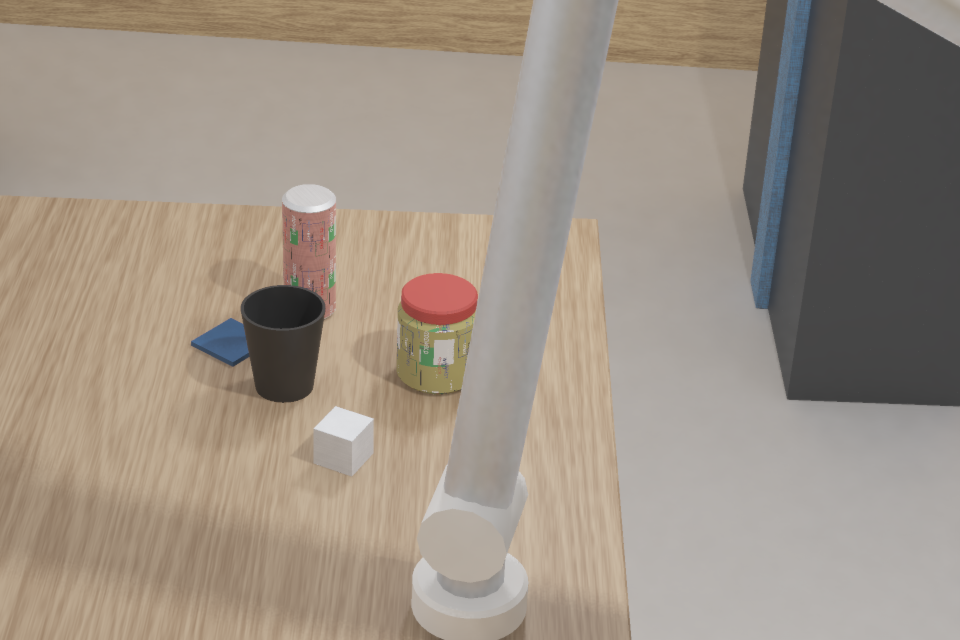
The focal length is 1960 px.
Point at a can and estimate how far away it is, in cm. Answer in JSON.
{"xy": [310, 241], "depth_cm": 192.4}
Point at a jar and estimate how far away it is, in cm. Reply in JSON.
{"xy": [435, 332], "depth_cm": 183.7}
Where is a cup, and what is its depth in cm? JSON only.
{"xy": [283, 340], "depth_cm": 181.0}
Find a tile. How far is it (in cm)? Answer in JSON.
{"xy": [224, 342], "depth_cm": 193.3}
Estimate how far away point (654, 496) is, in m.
3.05
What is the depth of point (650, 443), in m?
3.17
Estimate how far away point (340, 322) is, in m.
1.98
